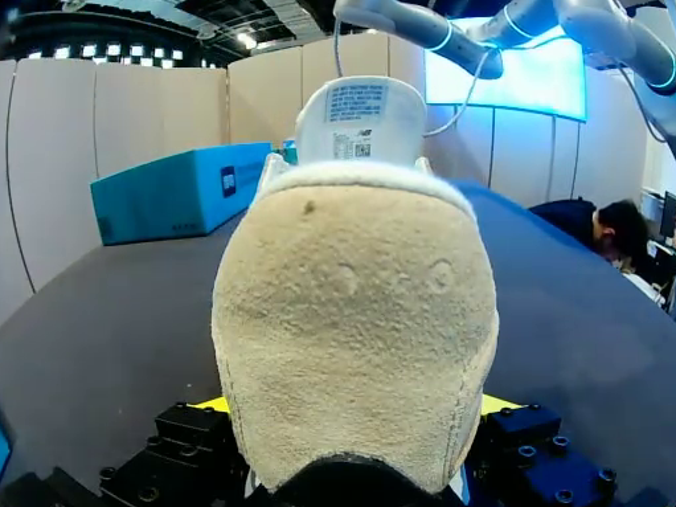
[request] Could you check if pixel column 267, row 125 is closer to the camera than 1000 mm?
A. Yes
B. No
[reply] B
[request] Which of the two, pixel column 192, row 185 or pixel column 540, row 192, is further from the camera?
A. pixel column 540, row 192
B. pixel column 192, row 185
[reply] A
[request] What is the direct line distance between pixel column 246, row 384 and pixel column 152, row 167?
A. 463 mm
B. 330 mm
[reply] A
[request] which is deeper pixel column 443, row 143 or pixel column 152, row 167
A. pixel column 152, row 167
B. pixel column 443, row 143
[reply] B
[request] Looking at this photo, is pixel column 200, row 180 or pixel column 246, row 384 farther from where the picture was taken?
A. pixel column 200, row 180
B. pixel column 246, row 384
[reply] A
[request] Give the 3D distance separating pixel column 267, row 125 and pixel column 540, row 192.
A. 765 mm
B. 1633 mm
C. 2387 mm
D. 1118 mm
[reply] C
